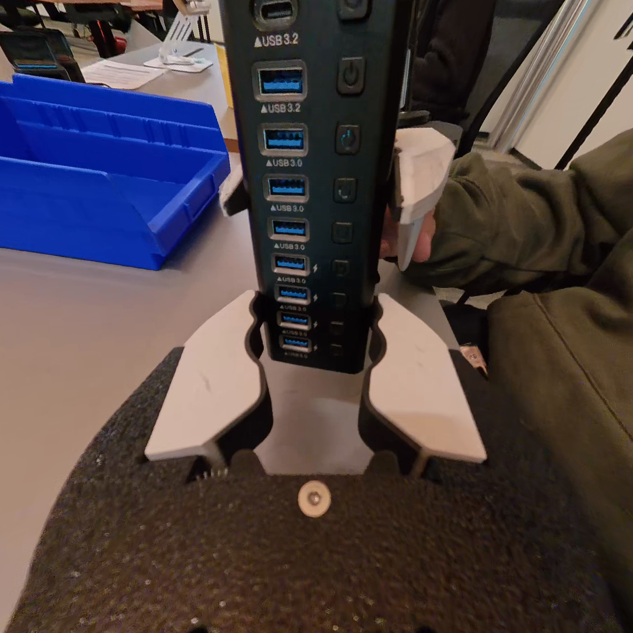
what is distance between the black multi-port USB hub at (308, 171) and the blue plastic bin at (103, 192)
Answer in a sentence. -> I get 20.4 centimeters.
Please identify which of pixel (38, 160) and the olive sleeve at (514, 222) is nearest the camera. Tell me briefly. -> Looks like the olive sleeve at (514, 222).
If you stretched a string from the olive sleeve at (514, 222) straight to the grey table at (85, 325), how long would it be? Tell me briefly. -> Best guess: 40.3 centimeters.
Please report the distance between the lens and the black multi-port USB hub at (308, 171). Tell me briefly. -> 8.8 centimeters, roughly.
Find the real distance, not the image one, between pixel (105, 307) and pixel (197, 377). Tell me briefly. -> Best guess: 22.6 centimeters.
